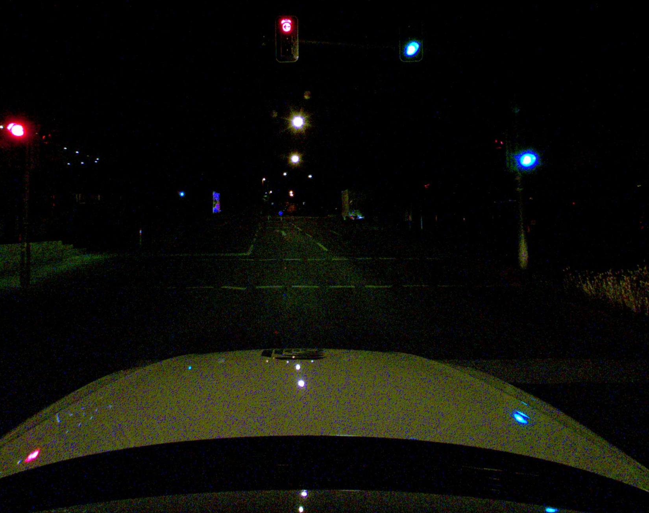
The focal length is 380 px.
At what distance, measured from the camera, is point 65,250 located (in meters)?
10.7

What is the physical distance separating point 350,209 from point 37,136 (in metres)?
26.1

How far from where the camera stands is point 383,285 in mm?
7746

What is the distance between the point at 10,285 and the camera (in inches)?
279

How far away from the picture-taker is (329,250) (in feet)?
43.8

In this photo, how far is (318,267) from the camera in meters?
9.91

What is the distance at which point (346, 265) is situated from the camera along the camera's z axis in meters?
10.2

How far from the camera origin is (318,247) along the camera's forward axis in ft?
47.9

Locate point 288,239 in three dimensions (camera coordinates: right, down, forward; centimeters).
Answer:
(-170, -83, 1835)

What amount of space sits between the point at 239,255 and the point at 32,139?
644cm

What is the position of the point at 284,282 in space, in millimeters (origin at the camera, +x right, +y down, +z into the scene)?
(-812, 520, 7961)

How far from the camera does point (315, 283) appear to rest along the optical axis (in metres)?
7.81

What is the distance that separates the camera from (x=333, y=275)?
883 cm

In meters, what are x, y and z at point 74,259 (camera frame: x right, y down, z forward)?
(-7.05, 0.12, 10.32)

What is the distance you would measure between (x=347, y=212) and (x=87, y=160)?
23973 millimetres

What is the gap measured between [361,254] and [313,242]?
4426 millimetres
